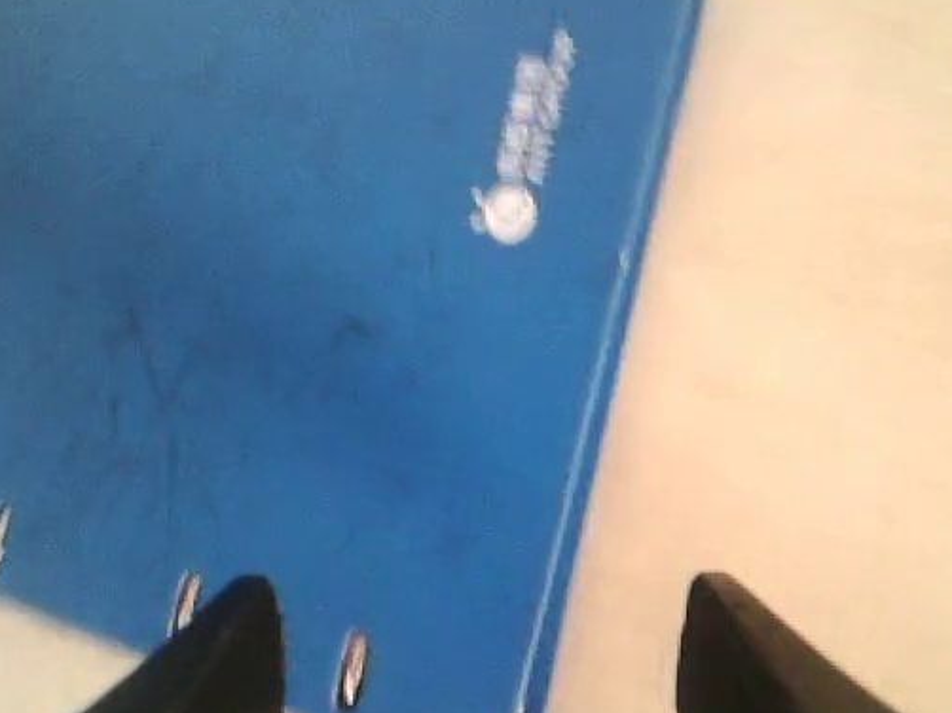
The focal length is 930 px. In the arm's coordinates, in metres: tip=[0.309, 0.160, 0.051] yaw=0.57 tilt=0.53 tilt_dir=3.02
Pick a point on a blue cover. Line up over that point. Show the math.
Blue cover: pixel (256, 262)
Going straight down, the gripper lands at: (581, 570)
Error right in the picture: about -0.065 m
Error up in the picture: about 0.055 m
Picture right, in the arm's axes = (cos(yaw), sin(yaw)) = (cos(0.57), sin(0.57)) = (0.842, 0.540)
Picture up, in the arm's axes = (-sin(yaw), cos(yaw)) = (-0.540, 0.842)
Move = error right * picture right + error up * picture up = -0.065 * (0.842, 0.540) + 0.055 * (-0.540, 0.842) = (-0.084, 0.011) m
Target = tip + move = (0.309, 0.160) + (-0.084, 0.011) = (0.225, 0.171) m
Distance to move = sqrt((-0.084)^2 + 0.011^2) = 0.085 m
Lined up to begin with (within 0.02 m)? 0.085 >= 0.02, so no
